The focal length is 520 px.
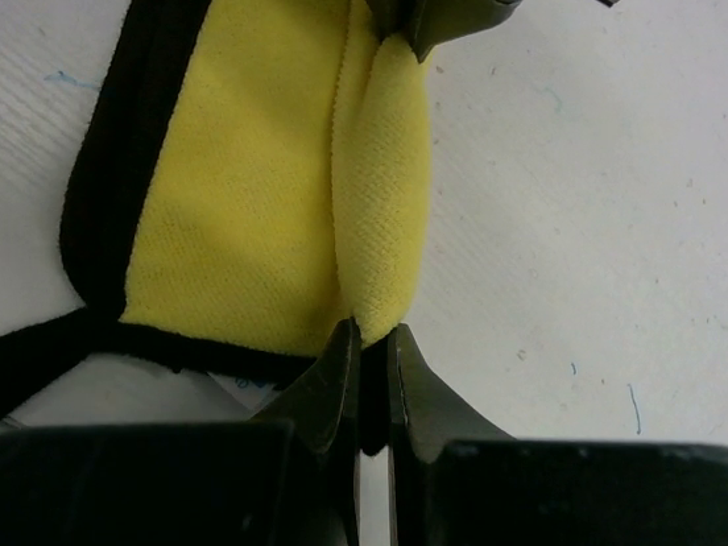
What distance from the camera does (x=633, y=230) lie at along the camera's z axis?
0.256 meters

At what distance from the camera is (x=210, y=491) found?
0.032m

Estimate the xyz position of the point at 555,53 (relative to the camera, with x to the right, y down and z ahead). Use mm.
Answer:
(93, -106, 247)

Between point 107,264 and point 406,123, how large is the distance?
9.1 cm

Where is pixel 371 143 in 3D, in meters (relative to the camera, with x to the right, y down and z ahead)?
(0.002, -0.035, 0.141)

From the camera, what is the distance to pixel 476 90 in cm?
22.2

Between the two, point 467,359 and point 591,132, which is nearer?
point 467,359

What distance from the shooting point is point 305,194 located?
6.02 inches

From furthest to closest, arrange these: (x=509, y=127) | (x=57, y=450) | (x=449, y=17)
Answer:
(x=509, y=127) → (x=449, y=17) → (x=57, y=450)

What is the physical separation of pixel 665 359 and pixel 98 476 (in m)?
0.281

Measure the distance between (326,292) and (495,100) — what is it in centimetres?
13.0

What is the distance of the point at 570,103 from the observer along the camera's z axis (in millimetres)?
247

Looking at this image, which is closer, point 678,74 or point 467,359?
point 467,359

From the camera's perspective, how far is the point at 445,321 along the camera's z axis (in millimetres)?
199

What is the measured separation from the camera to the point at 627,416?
238 millimetres

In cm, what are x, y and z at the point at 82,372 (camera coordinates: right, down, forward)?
(-7.7, 2.7, 14.4)

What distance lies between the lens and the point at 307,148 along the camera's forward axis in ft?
0.514

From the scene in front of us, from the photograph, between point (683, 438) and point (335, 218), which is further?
point (683, 438)

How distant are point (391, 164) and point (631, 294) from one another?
0.560 feet

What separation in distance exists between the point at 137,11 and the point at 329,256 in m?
0.097

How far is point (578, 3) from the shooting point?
0.260m

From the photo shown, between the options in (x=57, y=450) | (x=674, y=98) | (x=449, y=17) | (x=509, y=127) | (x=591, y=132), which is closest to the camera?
(x=57, y=450)

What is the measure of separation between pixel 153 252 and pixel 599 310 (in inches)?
7.62
